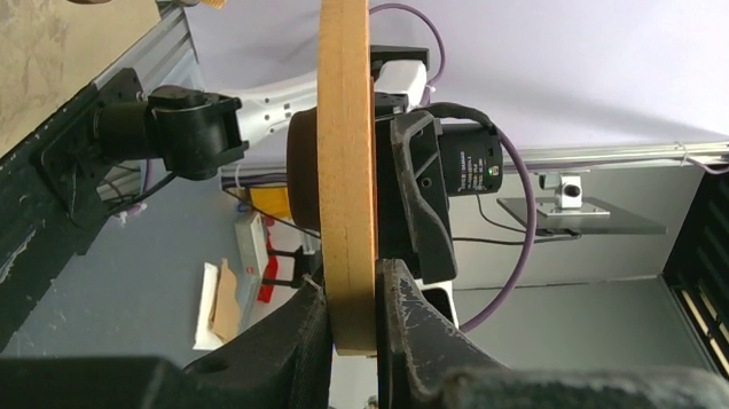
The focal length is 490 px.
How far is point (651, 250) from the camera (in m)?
3.317
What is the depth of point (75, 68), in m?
0.499
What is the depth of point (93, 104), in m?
0.506
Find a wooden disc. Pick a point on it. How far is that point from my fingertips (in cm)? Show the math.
Where the fingertips would meet: at (365, 268), depth ≈ 14.8 cm
Wooden disc: at (345, 93), depth ≈ 10.9 cm
Forward = object depth - fingertip depth = 10.9 - 14.8 = -3.9 cm
Right of the fingertips ≈ -0.2 cm
Down from the fingertips ≈ -4.5 cm
Total distance = √(forward² + right² + down²) = √((-3.9)² + (-0.2)² + (-4.5)²) = 6.0 cm
